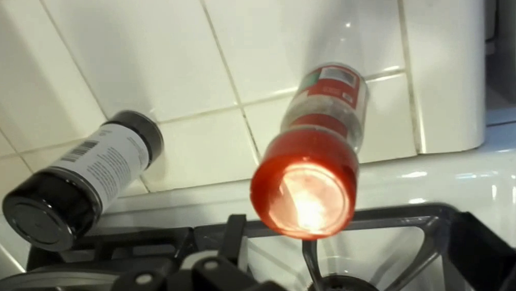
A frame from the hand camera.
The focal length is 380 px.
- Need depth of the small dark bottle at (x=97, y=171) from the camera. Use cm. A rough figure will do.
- 23 cm
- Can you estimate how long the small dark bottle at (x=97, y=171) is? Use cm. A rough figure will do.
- 11 cm
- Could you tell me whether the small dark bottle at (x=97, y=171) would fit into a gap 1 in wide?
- no
